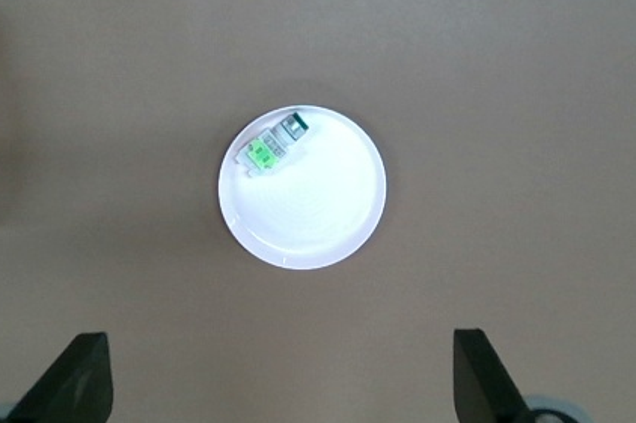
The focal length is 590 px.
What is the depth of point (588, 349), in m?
0.70
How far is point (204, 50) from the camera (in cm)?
63.5
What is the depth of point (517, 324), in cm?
69.4
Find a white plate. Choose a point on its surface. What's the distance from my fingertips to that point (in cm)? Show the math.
Where the fingertips would meet: at (281, 342), depth: about 16.4 cm
White plate: at (305, 217), depth: about 66.2 cm
Ahead = object depth - fingertip depth = 66.2 - 16.4 = 49.8 cm
Right of the fingertips: about -0.6 cm
Down from the fingertips: about 3.9 cm
Total distance = sqrt(ahead^2 + right^2 + down^2) = sqrt(49.8^2 + (-0.6)^2 + 3.9^2) = 50.0 cm
